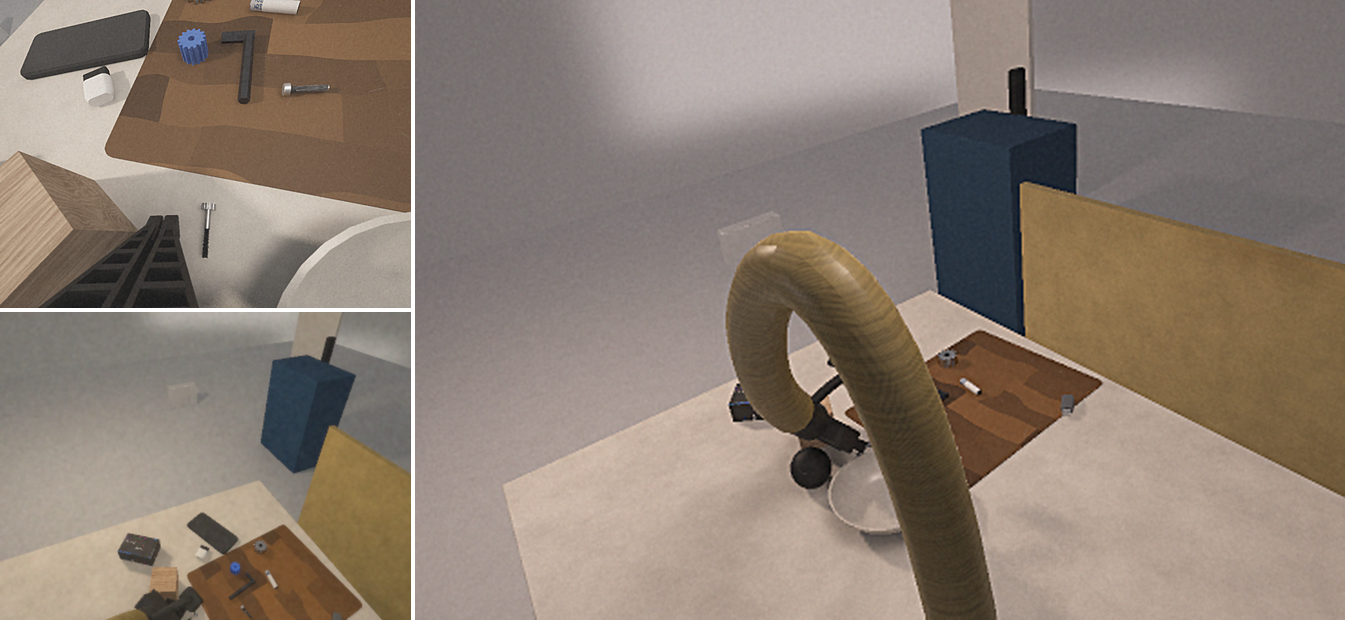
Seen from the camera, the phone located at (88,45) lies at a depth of 204 mm.
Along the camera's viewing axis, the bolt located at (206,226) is 117 mm out.
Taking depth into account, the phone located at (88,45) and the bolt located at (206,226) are 219 mm apart.
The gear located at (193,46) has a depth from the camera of 162 mm.
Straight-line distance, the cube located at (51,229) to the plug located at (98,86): 133 mm.
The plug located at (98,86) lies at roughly 171 mm from the camera.
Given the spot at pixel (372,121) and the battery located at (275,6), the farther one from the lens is the battery located at (275,6).
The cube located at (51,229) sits 78 mm from the camera.
